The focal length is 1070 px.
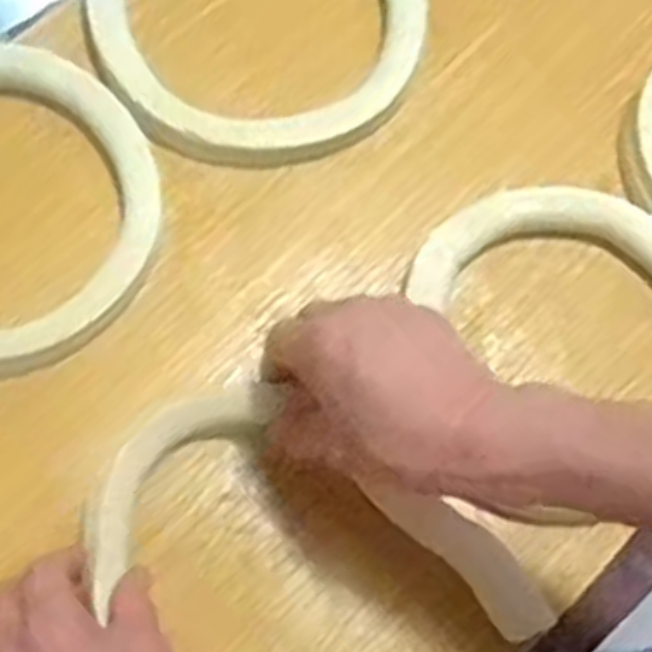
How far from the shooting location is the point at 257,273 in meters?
0.58

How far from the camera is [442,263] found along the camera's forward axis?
1.911ft

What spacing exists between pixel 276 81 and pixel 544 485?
0.31m

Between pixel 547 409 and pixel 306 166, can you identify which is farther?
pixel 306 166

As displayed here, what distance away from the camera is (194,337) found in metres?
0.57

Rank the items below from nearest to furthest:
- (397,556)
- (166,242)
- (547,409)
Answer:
(547,409) → (397,556) → (166,242)

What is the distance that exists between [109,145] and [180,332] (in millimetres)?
107

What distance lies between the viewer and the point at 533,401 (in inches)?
16.40

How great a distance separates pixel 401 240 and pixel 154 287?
133 mm

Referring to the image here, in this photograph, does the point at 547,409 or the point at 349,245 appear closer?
the point at 547,409

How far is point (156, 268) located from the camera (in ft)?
1.87

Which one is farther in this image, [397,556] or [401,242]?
[401,242]

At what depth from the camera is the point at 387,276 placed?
0.58m

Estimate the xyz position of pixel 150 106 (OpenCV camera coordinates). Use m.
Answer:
(-0.095, -0.118, 0.586)

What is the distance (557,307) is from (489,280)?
0.04 m

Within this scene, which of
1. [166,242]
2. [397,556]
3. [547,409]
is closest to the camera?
[547,409]

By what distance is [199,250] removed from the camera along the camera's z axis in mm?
575

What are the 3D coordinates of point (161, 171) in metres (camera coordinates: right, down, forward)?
(-0.088, -0.082, 0.576)

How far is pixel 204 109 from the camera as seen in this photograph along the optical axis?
23.83 inches

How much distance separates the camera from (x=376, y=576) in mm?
516

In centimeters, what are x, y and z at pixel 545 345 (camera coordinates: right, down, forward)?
(11.4, 1.2, 57.7)

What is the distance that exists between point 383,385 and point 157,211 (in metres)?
0.20

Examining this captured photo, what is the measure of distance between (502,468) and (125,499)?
176 mm
